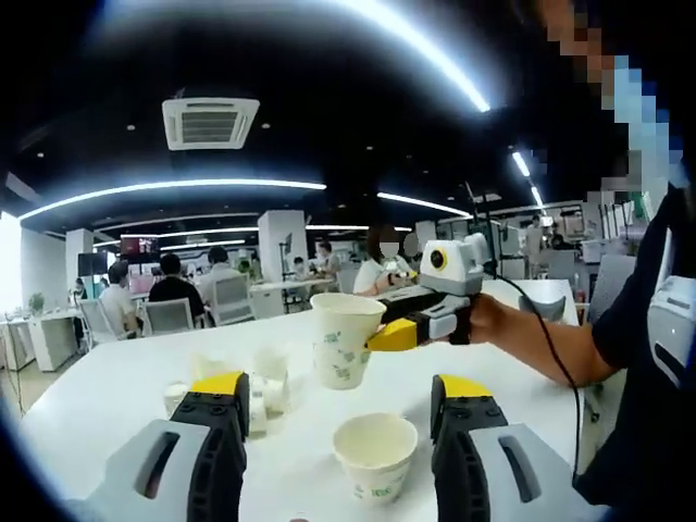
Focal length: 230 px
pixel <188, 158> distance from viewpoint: 92.2 in
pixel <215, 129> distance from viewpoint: 71.3 in
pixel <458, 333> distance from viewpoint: 11.0 in
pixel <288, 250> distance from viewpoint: 177.2 in
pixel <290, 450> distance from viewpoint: 9.1 in
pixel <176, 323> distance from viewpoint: 59.6 in
